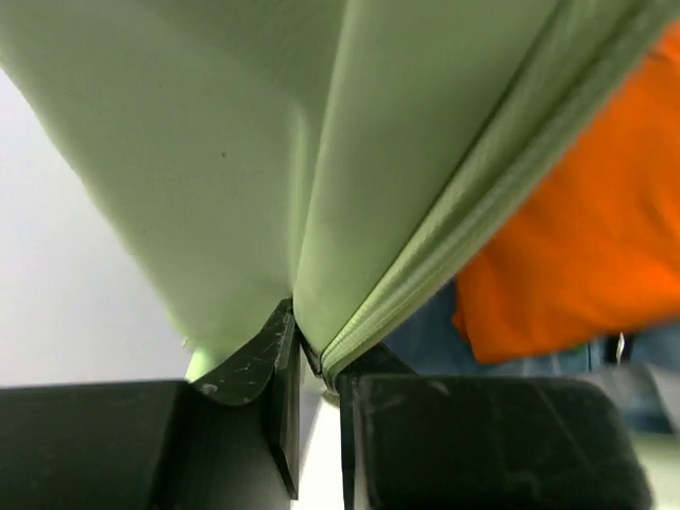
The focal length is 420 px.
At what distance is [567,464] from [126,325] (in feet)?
1.561

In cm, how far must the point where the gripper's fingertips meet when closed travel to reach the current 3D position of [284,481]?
7.1

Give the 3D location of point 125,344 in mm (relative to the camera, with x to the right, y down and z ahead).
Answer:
(-228, 88, 433)

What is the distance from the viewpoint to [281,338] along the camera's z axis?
4.05 inches

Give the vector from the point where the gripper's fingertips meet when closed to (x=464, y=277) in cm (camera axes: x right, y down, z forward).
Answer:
(12.2, 0.0, 24.7)

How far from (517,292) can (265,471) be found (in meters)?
0.328

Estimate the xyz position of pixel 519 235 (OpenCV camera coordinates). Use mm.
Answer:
(159, -23, 373)

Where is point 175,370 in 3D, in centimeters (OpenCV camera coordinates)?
(-18.9, 12.3, 46.8)

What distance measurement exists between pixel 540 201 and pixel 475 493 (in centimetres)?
38.8

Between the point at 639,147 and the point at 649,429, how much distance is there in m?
0.212

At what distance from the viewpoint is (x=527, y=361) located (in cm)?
36.0

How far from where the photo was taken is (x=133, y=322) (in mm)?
439

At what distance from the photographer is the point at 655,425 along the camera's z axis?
281mm

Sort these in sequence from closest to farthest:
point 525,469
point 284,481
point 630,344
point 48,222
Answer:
point 525,469 < point 284,481 < point 630,344 < point 48,222

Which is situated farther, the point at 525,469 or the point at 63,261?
the point at 63,261

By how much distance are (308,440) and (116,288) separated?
0.297 metres

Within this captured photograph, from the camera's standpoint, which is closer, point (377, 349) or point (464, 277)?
point (377, 349)

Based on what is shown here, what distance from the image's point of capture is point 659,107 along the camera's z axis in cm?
33.1

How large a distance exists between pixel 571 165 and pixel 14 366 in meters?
0.531

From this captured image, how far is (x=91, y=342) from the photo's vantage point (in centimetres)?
41.3

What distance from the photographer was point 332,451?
19.56 inches

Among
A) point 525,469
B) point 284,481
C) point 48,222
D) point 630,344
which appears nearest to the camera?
point 525,469

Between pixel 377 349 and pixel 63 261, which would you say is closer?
pixel 377 349

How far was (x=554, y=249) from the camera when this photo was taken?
0.345 metres

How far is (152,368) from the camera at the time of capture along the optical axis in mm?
450

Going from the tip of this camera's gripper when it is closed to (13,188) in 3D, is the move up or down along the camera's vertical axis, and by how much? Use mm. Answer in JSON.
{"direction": "up", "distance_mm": 83}

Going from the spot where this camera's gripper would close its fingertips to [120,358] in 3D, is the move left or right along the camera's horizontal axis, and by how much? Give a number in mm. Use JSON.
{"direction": "left", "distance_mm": 226}
